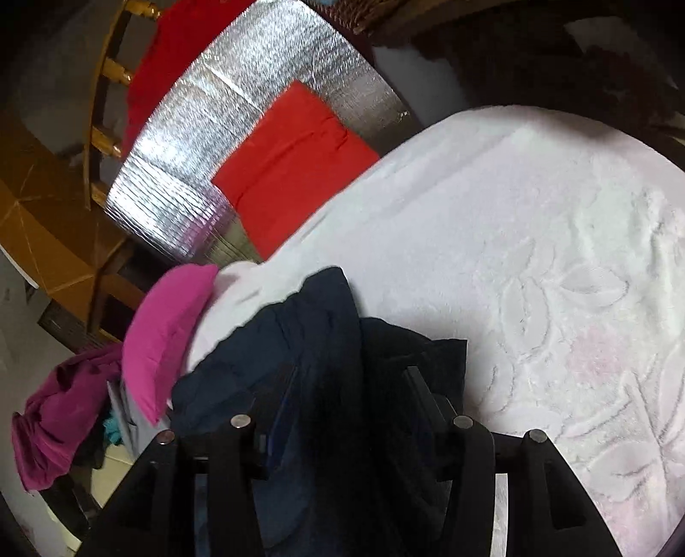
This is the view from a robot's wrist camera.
[INFO] camera depth of the point at (332, 100): 58 cm.
[INFO] the point at (269, 447) camera depth: 7 cm.
[INFO] range to the point at (492, 255): 20 cm.
[INFO] the point at (346, 80) camera depth: 53 cm.
[INFO] farther from camera (the point at (190, 223) vs the point at (190, 132)): The point at (190, 223).
[INFO] depth at the point at (254, 325): 26 cm.
[INFO] straight-line distance the point at (332, 100) to the point at (254, 325): 67 cm.
